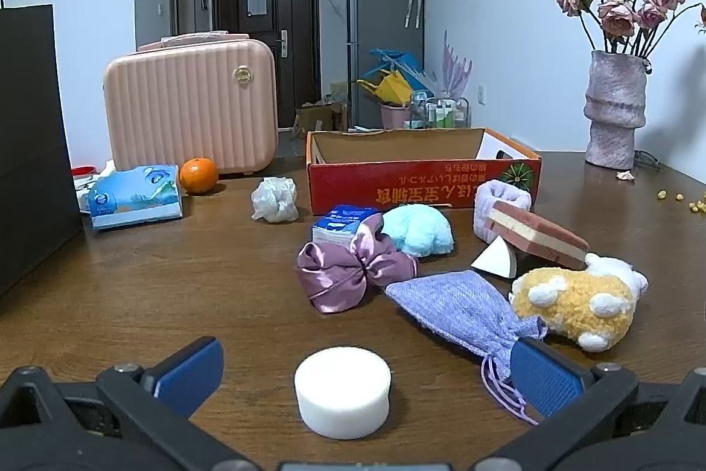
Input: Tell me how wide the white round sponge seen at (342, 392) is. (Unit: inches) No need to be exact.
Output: 2 in
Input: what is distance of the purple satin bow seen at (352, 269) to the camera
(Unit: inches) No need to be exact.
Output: 16 in
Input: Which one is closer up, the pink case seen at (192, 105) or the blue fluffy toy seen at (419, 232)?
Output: The blue fluffy toy
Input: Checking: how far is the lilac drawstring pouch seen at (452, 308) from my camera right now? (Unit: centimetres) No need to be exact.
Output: 33 cm
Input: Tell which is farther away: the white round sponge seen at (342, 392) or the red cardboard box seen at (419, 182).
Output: The red cardboard box
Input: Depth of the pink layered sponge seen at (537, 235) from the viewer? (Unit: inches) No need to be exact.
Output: 16 in
